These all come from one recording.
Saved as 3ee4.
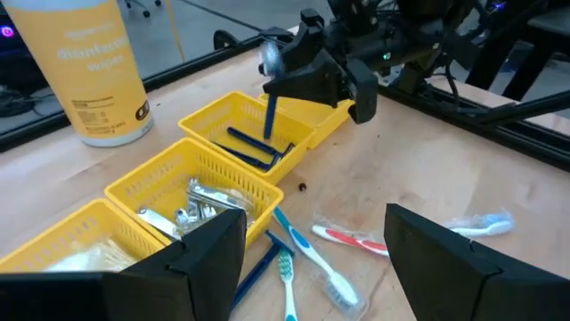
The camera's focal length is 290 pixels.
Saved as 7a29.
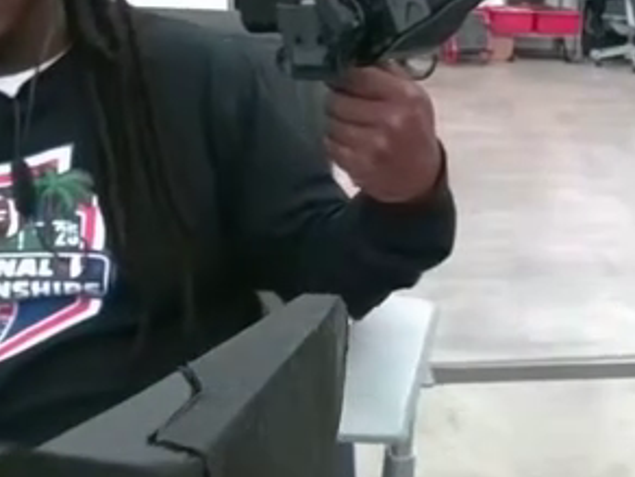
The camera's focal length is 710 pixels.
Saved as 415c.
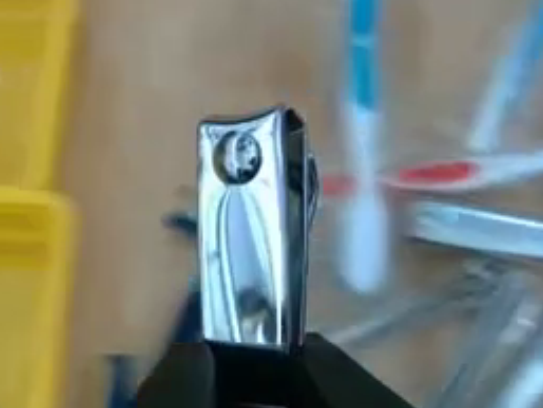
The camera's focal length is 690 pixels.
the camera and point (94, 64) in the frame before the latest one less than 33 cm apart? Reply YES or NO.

NO

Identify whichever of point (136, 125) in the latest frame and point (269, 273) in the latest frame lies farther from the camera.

point (136, 125) in the latest frame

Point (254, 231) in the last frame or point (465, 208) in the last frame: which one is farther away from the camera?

point (465, 208) in the last frame

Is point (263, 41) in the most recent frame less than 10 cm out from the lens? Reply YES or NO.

NO

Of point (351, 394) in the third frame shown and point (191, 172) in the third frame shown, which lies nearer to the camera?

point (351, 394) in the third frame shown

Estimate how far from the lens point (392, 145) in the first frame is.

46.2 cm

